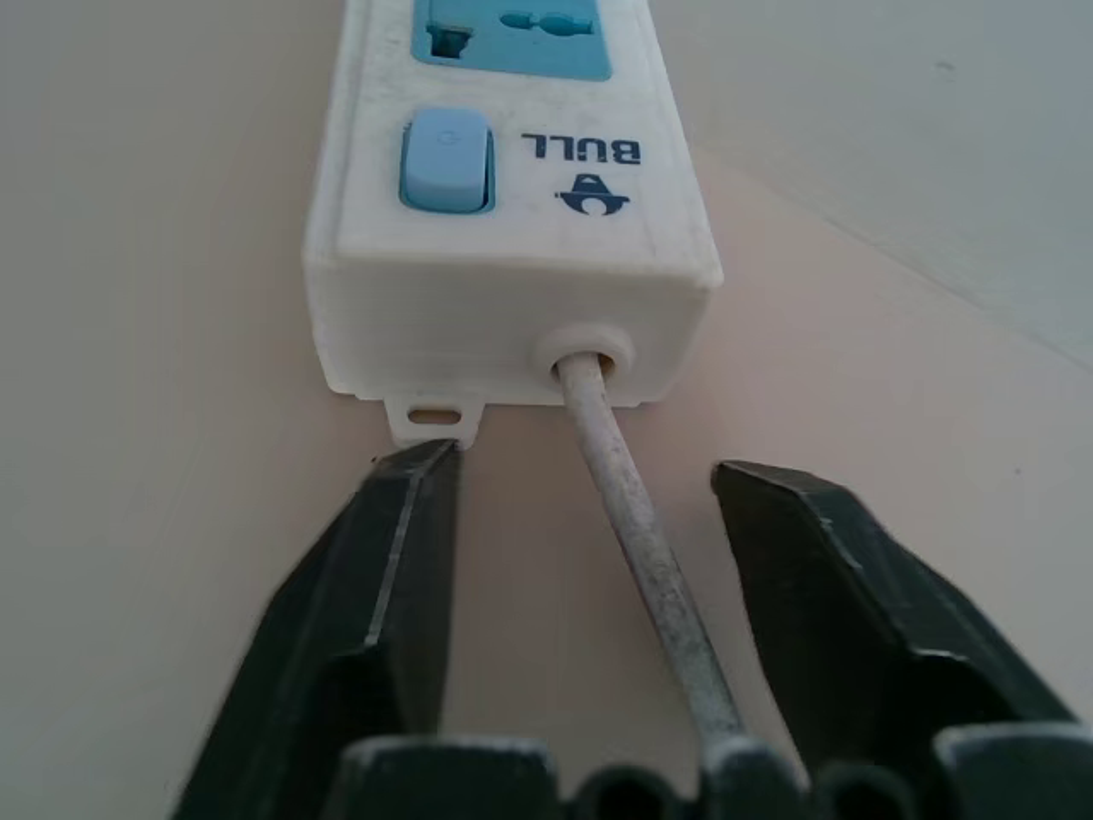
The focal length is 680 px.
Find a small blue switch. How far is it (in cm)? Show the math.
Position in the image: (446, 149)
Opposite edges: (403, 160), (490, 160)
Size in the image = 490 − 403 = 87 px
Physical size ≈ 1.2 cm
Distance from the camera = focal length × physical size ÷ size in the image = 680 × 1.2 ÷ 87 = 9.4 cm
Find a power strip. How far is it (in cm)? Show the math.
Position in the image: (509, 222)
Opposite edges: (309, 222), (706, 222)
Size in the image = 706 − 309 = 397 px
Physical size ≈ 5.8 cm
Distance from the camera = focal length × physical size ÷ size in the image = 680 × 5.8 ÷ 397 = 9.9 cm
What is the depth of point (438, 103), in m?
0.108
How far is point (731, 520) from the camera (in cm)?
9.9
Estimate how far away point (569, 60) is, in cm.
12.0
